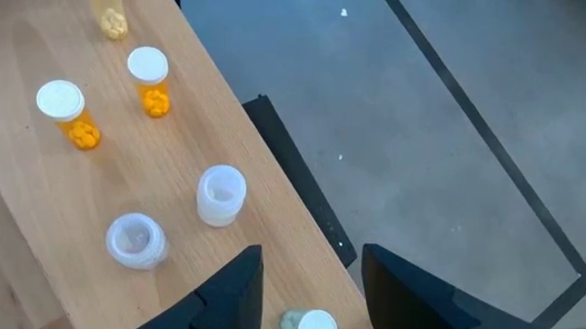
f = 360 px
Prompt: The yellow medicine bottle at <60, 98> sideways from the fingers: how far? No need to be exact. Answer in a sentence.
Response: For the fingers to line up with the yellow medicine bottle at <60, 98>, the hand should shift 153 millimeters left.

Prompt: What's the remaining forward stroke to the yellow medicine bottle at <60, 98>? No need to be exact. Answer in a sentence.
Response: Counting only the direction the gripper points, the yellow medicine bottle at <60, 98> is ahead of the jaw tips by 138 millimeters.

